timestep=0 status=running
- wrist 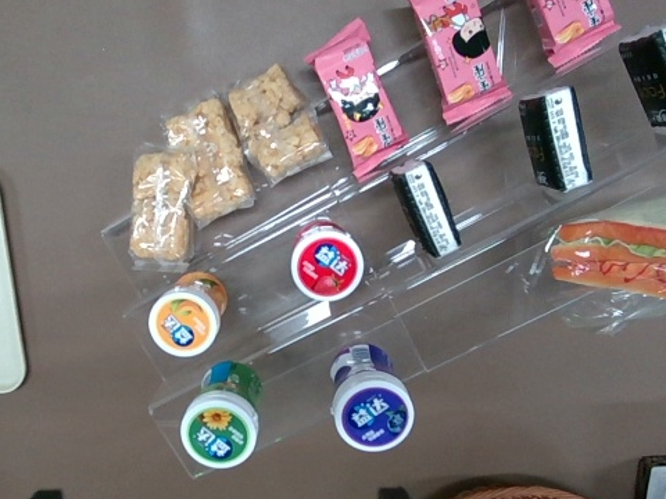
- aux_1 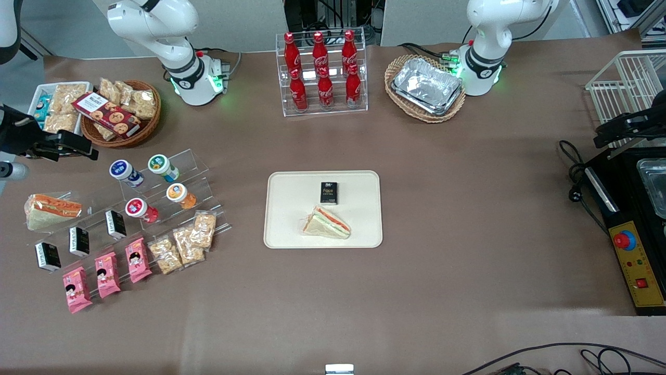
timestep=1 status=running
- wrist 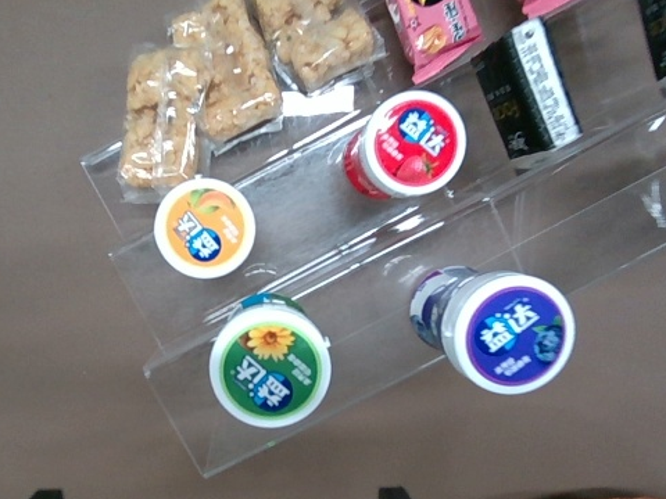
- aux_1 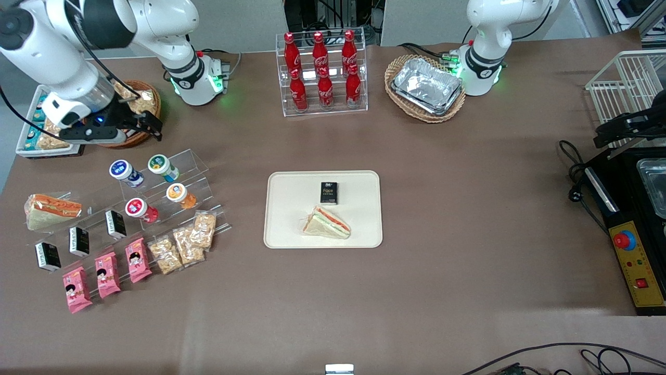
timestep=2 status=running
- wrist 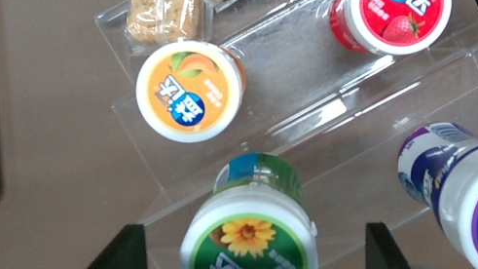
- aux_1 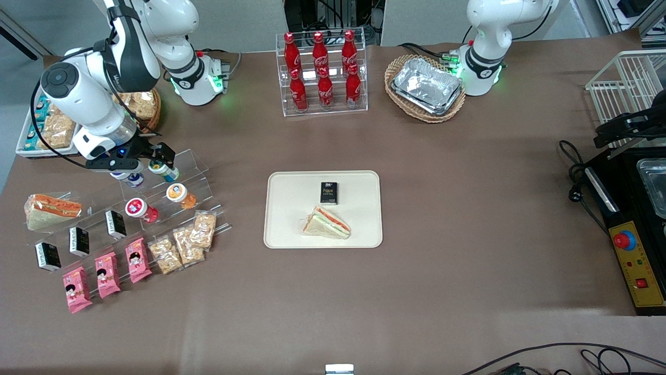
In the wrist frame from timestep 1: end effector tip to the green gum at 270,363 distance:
0.088 m.
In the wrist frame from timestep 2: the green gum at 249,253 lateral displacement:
0.003 m left.
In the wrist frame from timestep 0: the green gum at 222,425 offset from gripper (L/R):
0.018 m left.
